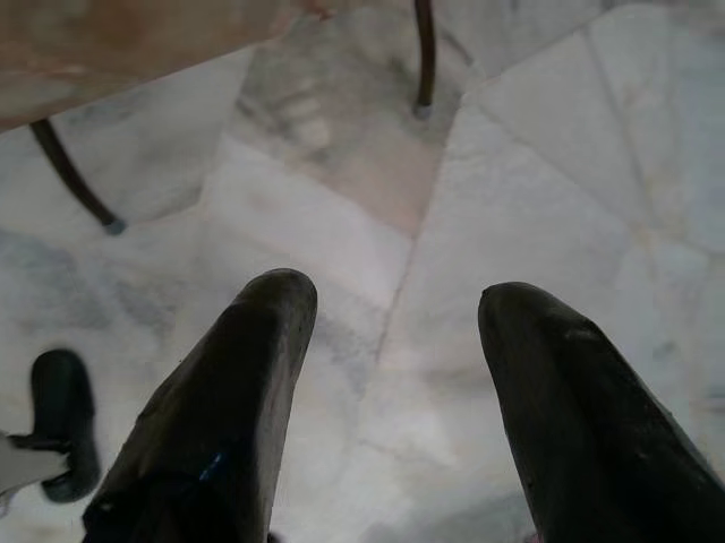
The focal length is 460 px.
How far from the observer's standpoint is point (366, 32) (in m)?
0.68

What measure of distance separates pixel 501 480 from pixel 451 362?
0.19 m

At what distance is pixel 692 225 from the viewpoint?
79.1 centimetres

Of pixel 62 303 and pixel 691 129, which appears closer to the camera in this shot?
pixel 62 303

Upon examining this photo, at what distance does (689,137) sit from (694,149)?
25 mm

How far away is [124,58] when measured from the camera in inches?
13.92

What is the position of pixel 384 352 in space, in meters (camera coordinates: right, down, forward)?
(0.032, 0.126, 0.665)

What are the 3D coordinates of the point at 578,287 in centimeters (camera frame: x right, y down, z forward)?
(34.0, 3.5, 71.8)

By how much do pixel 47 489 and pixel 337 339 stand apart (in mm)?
409

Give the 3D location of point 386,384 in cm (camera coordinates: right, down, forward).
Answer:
(3.5, 17.2, 66.2)

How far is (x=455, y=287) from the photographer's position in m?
0.68

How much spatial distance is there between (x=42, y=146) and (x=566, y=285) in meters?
0.71

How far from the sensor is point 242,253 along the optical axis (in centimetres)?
64.4

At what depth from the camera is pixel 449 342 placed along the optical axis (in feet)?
2.23

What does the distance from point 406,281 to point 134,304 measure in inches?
14.99

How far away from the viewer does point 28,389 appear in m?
0.60

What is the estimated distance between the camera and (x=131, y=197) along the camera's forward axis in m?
0.62

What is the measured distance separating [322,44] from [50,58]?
0.42 meters

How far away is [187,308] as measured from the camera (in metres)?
0.63

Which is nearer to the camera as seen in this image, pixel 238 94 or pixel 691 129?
pixel 238 94

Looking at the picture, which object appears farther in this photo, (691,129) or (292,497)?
(691,129)
